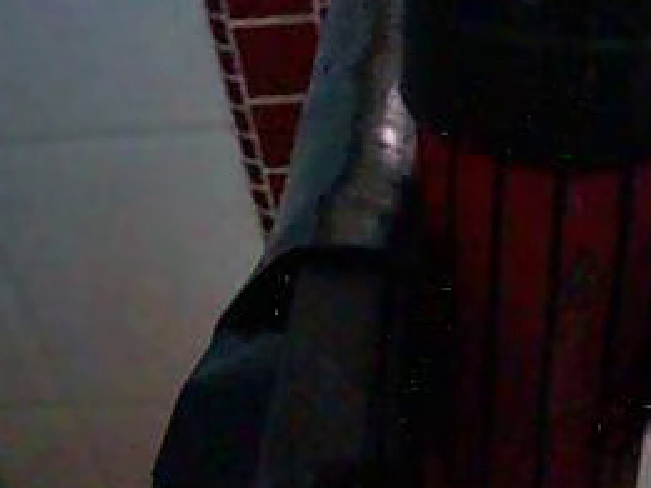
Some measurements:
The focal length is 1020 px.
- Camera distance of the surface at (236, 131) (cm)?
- roughly 58.1 cm
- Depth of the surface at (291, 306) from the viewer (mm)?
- roughly 69 mm
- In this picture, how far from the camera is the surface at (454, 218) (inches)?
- roughly 2.7 in
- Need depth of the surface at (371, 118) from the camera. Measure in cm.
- roughly 7.9 cm
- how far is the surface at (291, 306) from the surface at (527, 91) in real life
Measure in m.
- roughly 0.021 m
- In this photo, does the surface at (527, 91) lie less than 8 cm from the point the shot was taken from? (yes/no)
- yes
